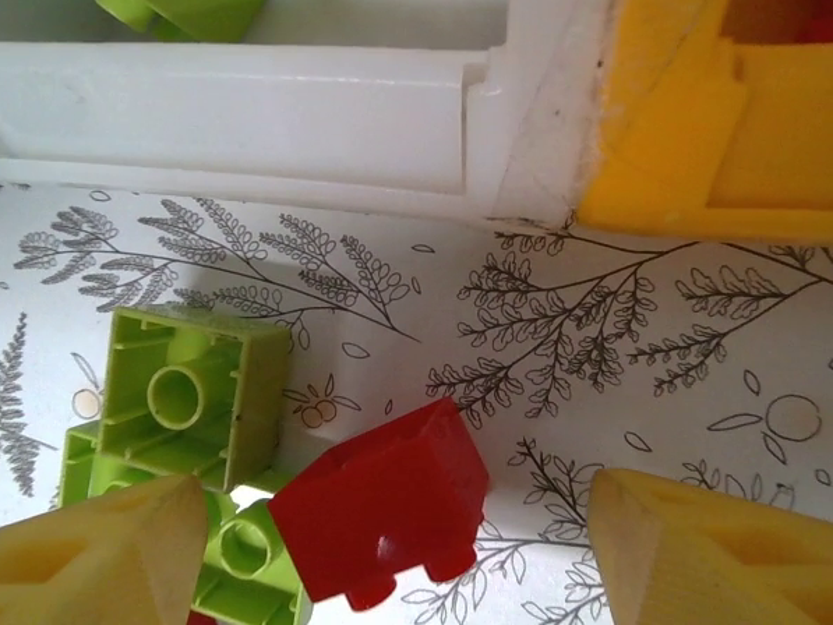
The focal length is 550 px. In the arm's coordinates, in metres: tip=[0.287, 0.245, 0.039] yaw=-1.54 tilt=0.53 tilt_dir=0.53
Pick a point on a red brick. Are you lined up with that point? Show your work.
Red brick: pixel (387, 505)
Spot straight below the gripper: (397, 497)
Gap right in the picture ≈ -0.001 m
Gap up in the picture ≈ 0.000 m
Picture right, in the arm's axes = (cos(yaw), sin(yaw)) = (cos(-1.54), sin(-1.54)) = (0.031, -1.000)
Picture up, in the arm's axes = (-sin(yaw), cos(yaw)) = (1.000, 0.031)
Move = gap right × picture right + gap up × picture up = -0.001 × (0.031, -1.000) + 0.000 × (1.000, 0.031) = (0.000, 0.001) m
Goal = tip + move = (0.287, 0.245) + (0.000, 0.001) = (0.287, 0.246) m
Distance to move = √(0.000² + 0.001²) = 0.001 m
Lined up (within 0.02 m)? 0.001 < 0.02, so yes
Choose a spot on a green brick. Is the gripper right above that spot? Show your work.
Green brick: pixel (191, 394)
Spot straight below the gripper: (397, 497)
Gap right in the picture ≈ -0.047 m
Gap up in the picture ≈ 0.014 m
Picture right, in the arm's axes = (cos(yaw), sin(yaw)) = (cos(-1.54), sin(-1.54)) = (0.031, -1.000)
Picture up, in the arm's axes = (-sin(yaw), cos(yaw)) = (1.000, 0.031)
Move = gap right × picture right + gap up × picture up = -0.047 × (0.031, -1.000) + 0.014 × (1.000, 0.031) = (0.013, 0.047) m
Goal = tip + move = (0.287, 0.245) + (0.013, 0.047) = (0.300, 0.292) m
Distance to move = √(0.013² + 0.047²) = 0.049 m
Lined up (within 0.02 m)? 0.049 ≥ 0.02, so no
